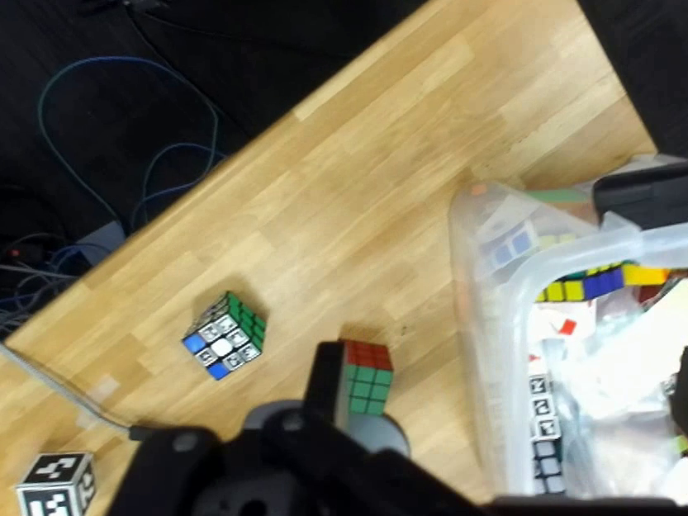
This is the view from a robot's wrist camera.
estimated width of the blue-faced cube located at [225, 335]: 6.9 cm
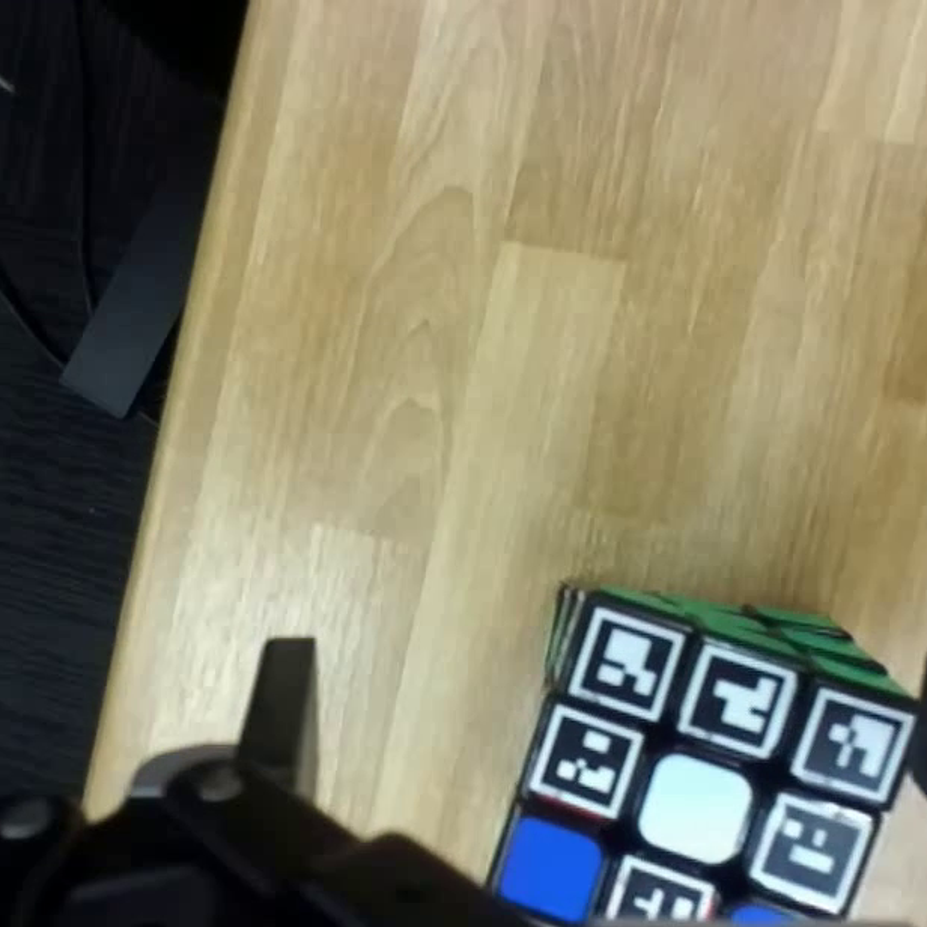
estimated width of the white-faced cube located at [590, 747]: 1.3 cm
